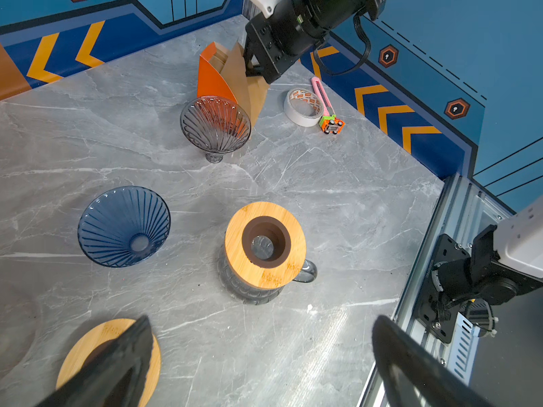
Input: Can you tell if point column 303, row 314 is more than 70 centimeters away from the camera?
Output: Nope.
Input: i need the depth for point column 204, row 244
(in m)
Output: 0.357 meters.
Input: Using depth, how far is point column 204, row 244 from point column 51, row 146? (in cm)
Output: 28.5 centimeters.
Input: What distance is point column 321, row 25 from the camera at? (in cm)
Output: 24.4 centimeters.
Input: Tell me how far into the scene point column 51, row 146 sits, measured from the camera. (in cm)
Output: 34.9 centimeters.
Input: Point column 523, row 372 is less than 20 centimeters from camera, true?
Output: Nope.
